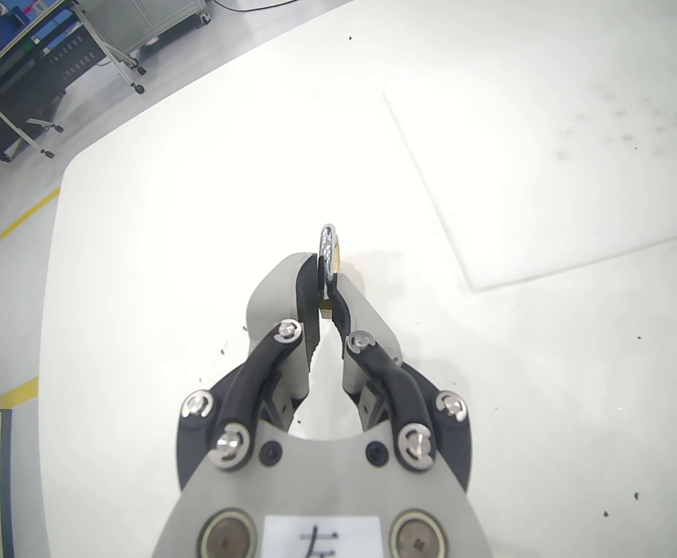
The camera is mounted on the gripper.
**Between the surface at column 237, row 169 and the surface at column 541, row 30, how far is it?**
Roughly 319 millimeters in a straight line.

**what is distance of the surface at column 77, row 400 to the camera**
208 millimeters from the camera.

**How far is the surface at column 385, row 387 from me, looking through this camera?**
Approximately 77 millimeters.

**I want to know how far the surface at column 237, row 169 is from the camera.**
Somewhere near 241 millimeters.

**What depth does the camera see the surface at column 275, row 312 at?**
I'd say 89 millimeters.

**What's the depth to the surface at column 541, row 30?**
Somewhere near 207 millimeters.

